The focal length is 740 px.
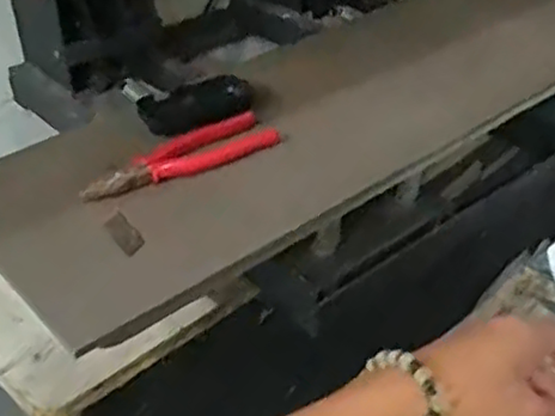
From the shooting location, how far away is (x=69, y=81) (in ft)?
3.19

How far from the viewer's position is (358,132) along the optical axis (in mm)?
673

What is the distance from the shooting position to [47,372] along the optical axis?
62.0 cm

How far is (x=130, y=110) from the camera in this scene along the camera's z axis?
68.6 centimetres

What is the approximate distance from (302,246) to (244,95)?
0.558 ft

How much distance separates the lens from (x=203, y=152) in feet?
2.11

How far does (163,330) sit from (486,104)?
1.225 feet

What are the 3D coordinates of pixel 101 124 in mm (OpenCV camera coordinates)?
(-165, -78, 686)

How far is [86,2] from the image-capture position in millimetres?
935

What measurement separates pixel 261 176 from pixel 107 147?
150mm

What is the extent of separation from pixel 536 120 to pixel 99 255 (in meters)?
0.56

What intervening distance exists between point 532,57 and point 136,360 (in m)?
0.55

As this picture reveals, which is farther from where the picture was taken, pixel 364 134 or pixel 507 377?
pixel 364 134

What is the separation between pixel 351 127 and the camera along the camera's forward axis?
68.2cm

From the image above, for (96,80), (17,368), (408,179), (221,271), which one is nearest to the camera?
(221,271)

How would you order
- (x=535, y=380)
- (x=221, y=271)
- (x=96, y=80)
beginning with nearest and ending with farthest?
(x=535, y=380) < (x=221, y=271) < (x=96, y=80)

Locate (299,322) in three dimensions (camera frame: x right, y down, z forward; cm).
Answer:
(2.0, 10.5, 67.8)

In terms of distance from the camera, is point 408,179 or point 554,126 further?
point 554,126

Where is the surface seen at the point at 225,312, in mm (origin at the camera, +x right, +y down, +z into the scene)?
(-48, 97, 680)

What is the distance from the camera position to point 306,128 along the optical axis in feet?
2.27

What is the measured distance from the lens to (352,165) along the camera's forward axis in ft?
2.08

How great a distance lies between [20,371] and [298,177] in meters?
0.29

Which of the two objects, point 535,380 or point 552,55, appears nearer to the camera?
point 535,380
